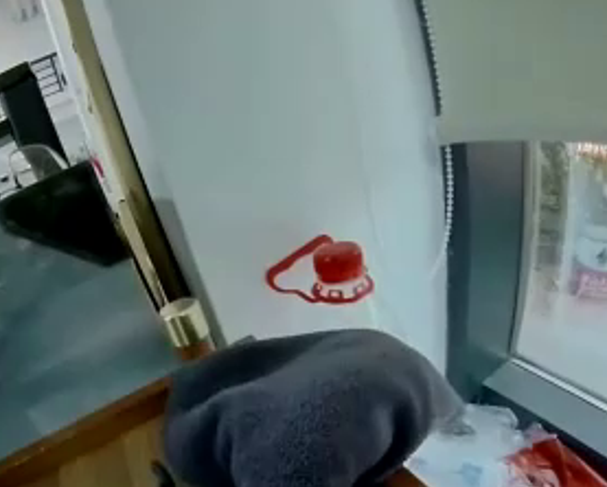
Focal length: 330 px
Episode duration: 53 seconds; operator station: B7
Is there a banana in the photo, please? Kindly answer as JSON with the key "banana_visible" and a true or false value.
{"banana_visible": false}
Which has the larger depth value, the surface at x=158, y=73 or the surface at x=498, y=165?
surface at x=498, y=165
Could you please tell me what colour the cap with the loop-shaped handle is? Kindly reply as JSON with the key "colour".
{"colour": "red"}
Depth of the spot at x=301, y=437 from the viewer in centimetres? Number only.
8.2
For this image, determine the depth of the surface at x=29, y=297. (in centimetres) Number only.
16.0
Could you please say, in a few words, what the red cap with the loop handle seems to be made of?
Red plastic
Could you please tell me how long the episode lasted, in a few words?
53 seconds
